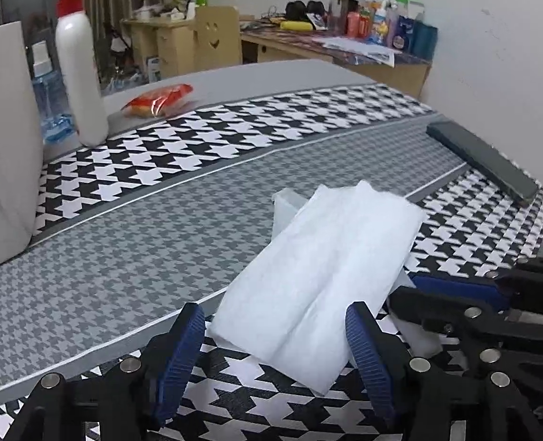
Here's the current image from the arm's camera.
camera range gap the point at 493,135 over the blue-tinted bottle near 51,101 (cm): 55.2
camera range gap the point at 368,269 over the point at 247,373 (cm): 2.2
camera range gap the point at 389,50 over the point at 380,209 (cm): 64.9
camera range gap the point at 353,39 over the point at 220,310 (cm): 76.9
